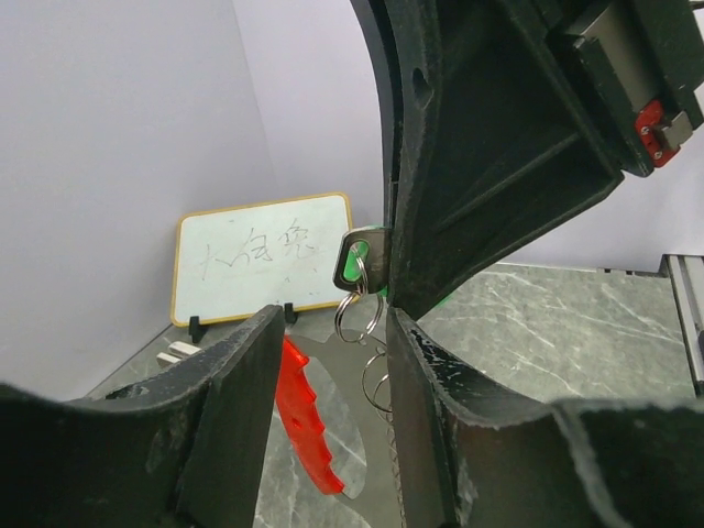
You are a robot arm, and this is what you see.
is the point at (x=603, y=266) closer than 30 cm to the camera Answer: No.
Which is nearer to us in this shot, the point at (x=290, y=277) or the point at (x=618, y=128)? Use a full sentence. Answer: Between the point at (x=290, y=277) and the point at (x=618, y=128), the one that comes first in depth is the point at (x=618, y=128).
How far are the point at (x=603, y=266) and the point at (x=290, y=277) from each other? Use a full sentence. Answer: A straight line from the point at (x=603, y=266) to the point at (x=290, y=277) would be 51.4 cm long.
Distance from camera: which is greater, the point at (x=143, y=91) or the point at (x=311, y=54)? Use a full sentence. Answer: Between the point at (x=311, y=54) and the point at (x=143, y=91), the one that lies farther from the camera is the point at (x=311, y=54).
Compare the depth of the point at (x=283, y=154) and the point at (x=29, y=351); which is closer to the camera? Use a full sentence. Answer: The point at (x=283, y=154) and the point at (x=29, y=351) differ in depth, and the closer of them is the point at (x=29, y=351).
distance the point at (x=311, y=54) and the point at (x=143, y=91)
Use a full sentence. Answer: Between the point at (x=311, y=54) and the point at (x=143, y=91), the distance is 28.5 cm.
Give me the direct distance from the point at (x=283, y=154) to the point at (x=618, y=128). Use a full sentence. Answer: The actual distance between the point at (x=283, y=154) and the point at (x=618, y=128) is close to 82.7 cm.
